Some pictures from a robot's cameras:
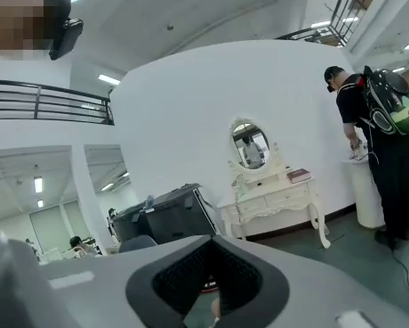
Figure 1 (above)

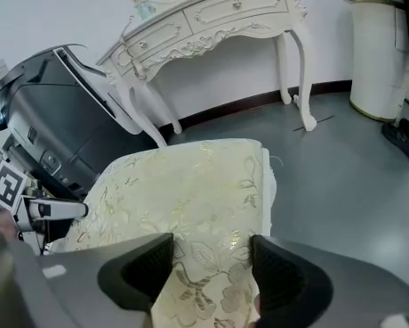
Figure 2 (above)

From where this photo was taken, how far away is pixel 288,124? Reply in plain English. That's 0.77 m.
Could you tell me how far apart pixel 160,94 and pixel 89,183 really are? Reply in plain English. My estimate is 0.79 m.
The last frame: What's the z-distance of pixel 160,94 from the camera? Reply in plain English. 0.99 m or so.
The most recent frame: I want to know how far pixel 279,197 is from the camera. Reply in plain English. I'd say 0.51 m.
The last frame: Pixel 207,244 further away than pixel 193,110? No.
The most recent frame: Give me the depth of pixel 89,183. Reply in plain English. It's about 0.63 m away.
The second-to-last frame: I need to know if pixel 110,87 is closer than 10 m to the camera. Yes.
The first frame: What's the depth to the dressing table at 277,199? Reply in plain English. Estimated at 1.12 m.
